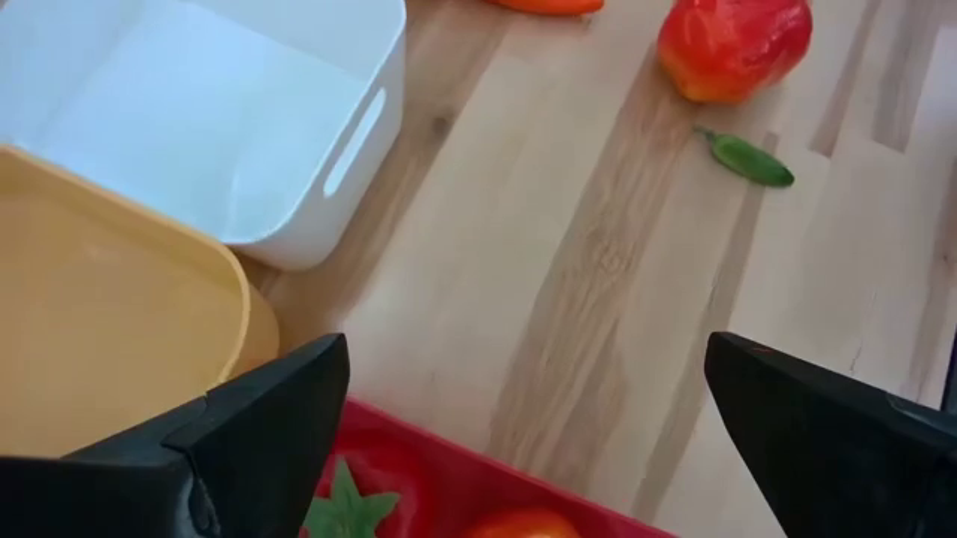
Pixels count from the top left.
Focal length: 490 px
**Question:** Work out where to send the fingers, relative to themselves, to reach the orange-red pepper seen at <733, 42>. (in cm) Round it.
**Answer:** right 12cm, up 8cm, forward 19cm

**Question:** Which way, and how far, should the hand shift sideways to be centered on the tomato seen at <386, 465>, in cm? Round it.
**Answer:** left 5cm

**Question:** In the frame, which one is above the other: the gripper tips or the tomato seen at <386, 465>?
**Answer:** the gripper tips

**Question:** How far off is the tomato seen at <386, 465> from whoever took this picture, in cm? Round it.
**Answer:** ~19cm

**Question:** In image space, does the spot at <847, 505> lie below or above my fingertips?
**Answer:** below

